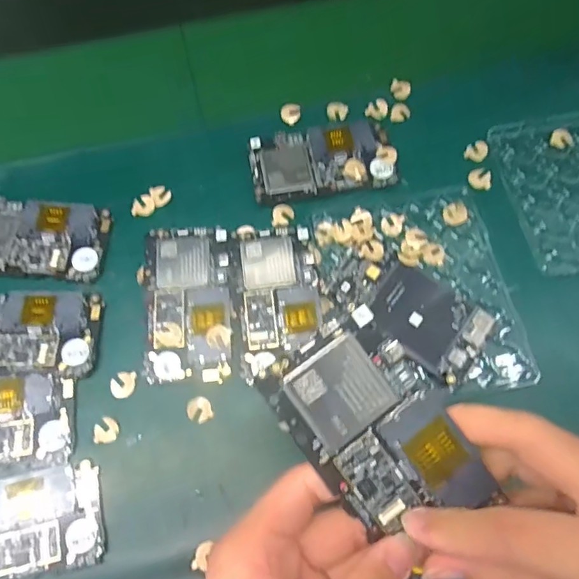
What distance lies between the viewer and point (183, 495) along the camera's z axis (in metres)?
0.35

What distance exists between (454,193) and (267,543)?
0.32 metres

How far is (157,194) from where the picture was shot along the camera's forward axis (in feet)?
1.41

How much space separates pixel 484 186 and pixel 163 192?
10.97 inches

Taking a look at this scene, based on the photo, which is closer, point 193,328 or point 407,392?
point 407,392

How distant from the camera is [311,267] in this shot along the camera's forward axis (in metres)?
0.40

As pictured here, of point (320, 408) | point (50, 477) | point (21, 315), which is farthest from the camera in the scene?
point (21, 315)

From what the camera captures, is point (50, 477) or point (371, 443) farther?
point (50, 477)

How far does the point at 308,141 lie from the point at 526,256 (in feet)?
0.69

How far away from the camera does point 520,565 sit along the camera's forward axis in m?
0.20

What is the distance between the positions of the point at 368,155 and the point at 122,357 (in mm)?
266

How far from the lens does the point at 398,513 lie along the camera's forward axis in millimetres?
238

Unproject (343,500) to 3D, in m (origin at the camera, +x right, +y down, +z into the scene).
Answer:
(0.025, 0.100, 0.238)

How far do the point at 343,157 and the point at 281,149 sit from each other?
55 millimetres

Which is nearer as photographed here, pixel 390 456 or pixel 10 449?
pixel 390 456

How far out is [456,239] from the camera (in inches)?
16.41

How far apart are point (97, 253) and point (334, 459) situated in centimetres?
26.6

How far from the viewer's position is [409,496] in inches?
9.46

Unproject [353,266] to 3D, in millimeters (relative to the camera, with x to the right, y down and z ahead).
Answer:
(51, -18, 397)

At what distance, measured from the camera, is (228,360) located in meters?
0.38

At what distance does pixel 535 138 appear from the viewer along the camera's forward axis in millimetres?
448

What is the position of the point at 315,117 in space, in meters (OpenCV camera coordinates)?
(0.023, -0.156, 0.457)

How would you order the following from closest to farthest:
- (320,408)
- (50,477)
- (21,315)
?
(320,408) → (50,477) → (21,315)
